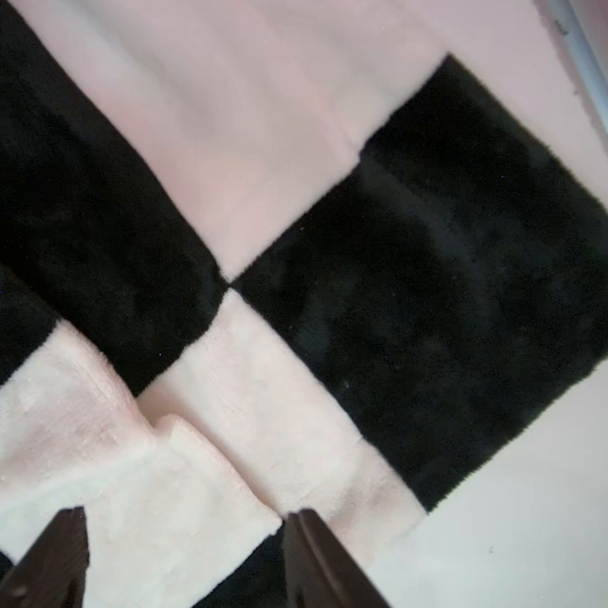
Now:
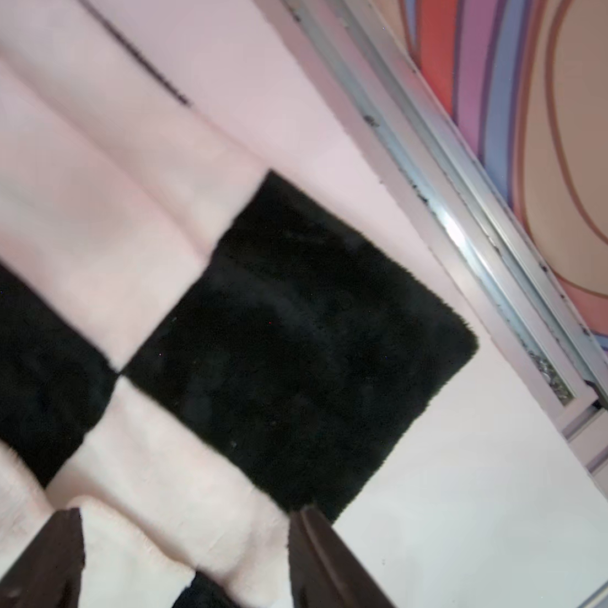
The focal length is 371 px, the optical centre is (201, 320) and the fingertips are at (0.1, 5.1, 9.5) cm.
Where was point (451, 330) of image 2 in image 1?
out of view
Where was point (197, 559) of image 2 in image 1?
[286, 507]
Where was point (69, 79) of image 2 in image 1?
out of view
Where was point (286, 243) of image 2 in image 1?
[452, 150]
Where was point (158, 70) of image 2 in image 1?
out of view
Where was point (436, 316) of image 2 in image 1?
out of view
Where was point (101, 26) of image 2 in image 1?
out of view
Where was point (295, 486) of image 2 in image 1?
[411, 443]
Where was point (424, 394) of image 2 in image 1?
[593, 355]
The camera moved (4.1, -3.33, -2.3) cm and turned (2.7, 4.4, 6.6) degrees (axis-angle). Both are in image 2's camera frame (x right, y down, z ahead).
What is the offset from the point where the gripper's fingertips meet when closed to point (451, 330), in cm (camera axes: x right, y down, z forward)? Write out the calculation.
In image 1: out of view, so can't triangulate
Depth ≈ 19.4 cm
Right of the camera = (x - centre x) × depth / focal length = (451 - 201) × 19.4 / 371 = 13.1 cm
Down from the camera = (y - centre y) × depth / focal length = (330 - 320) × 19.4 / 371 = 0.5 cm
Offset = (right, down, depth) - fingertips = (13.1, 0.5, 19.4) - (0.1, 5.1, 9.5) = (13.0, -4.6, 9.9) cm
Between the fingers? no
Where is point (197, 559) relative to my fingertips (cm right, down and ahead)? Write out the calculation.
In image 1: (286, 507)
Lens distortion: small
Corrected for the turn = (286, 507) rotated by (-2.7, -4.4, -6.6) degrees = (280, 516)
Disparity in x = 280 - 197 = 83 px
Pixels from centre = 280 - 201 = 79 px
Depth = (focal length × move right - pixels from centre × move ahead) / disparity = (371 × 4.1 - 79 × (-2.3)) / 83 = (1521.1 - (-181.7)) / 83 = 1702.8 / 83 = 20.5 cm
Right of the camera ≈ -0.2 cm
Down from the camera ≈ 12.3 cm
Offset = (right, down, depth) - fingertips = (-0.2, 12.3, 20.5) - (0.1, 5.1, 9.5) = (-0.3, 7.2, 11.0) cm
Between the fingers? no
